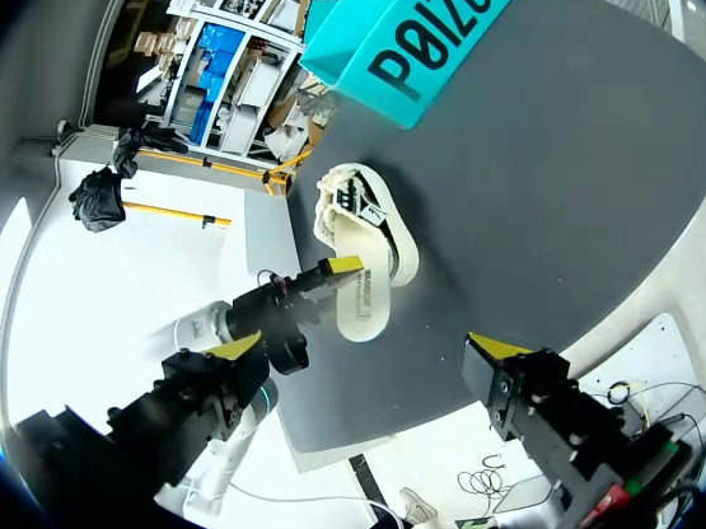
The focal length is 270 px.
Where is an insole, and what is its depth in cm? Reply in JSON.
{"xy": [363, 299], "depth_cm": 33.6}
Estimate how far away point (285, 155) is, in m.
2.498
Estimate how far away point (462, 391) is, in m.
0.287
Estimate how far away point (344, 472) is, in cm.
126.4
